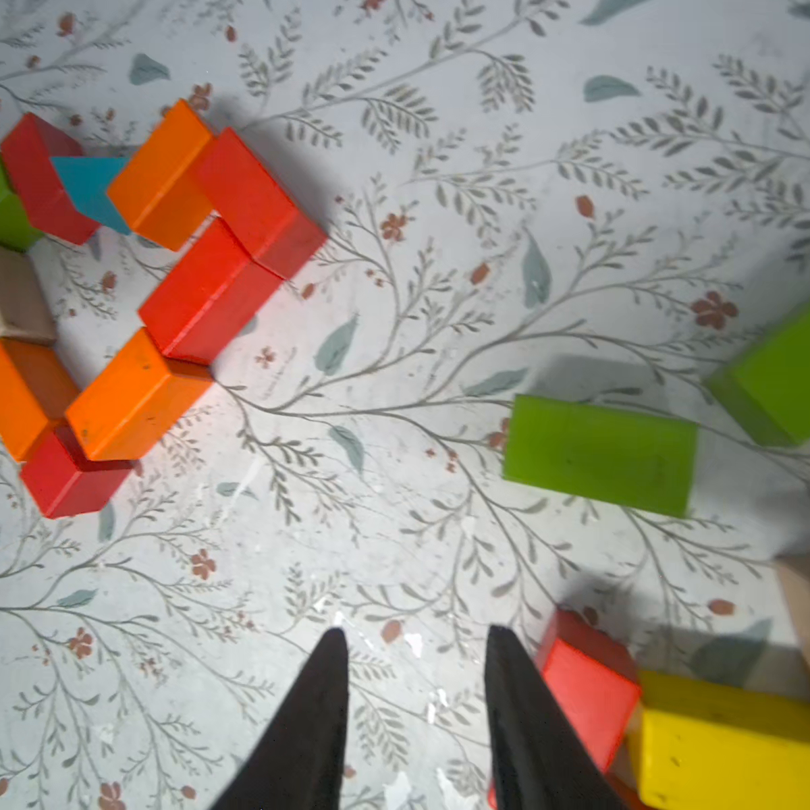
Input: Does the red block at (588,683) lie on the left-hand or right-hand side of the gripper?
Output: right
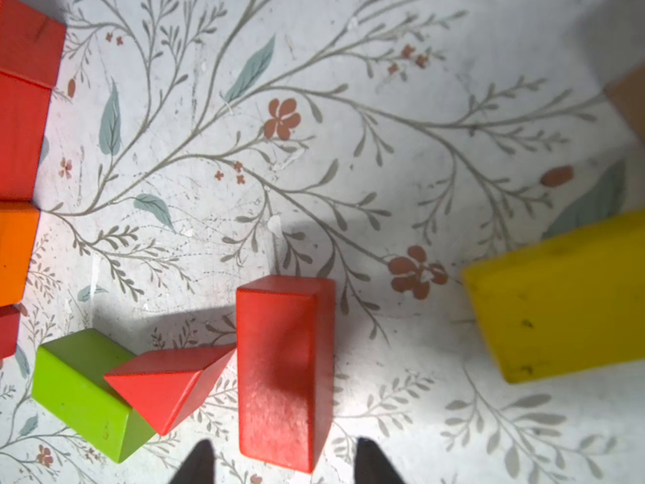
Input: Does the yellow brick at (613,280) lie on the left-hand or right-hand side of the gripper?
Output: right
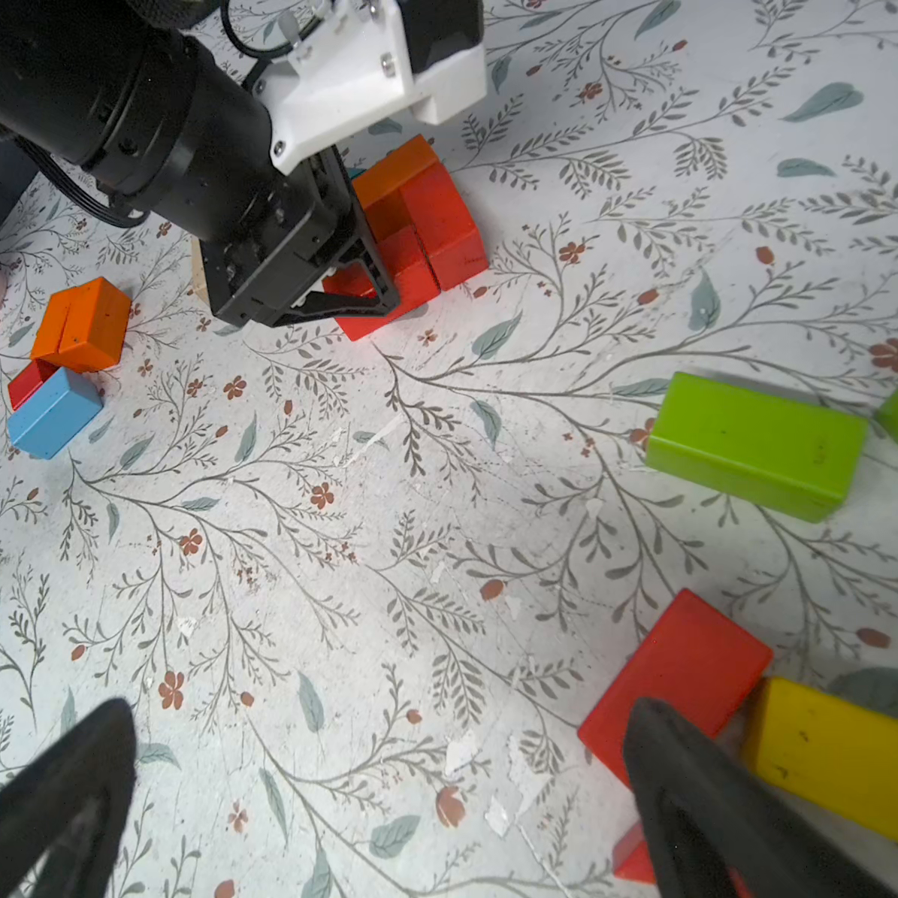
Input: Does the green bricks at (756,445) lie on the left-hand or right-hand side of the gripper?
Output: right
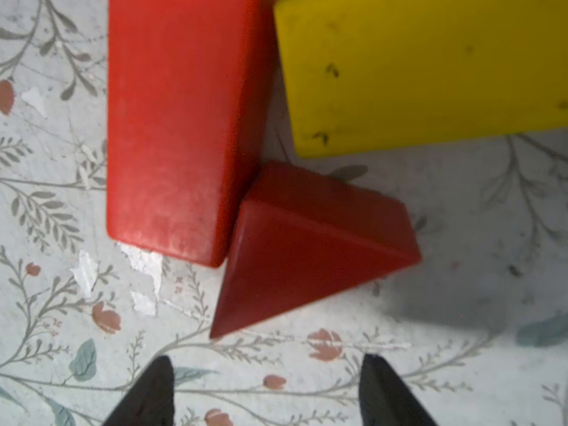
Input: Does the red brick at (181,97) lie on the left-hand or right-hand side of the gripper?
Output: left
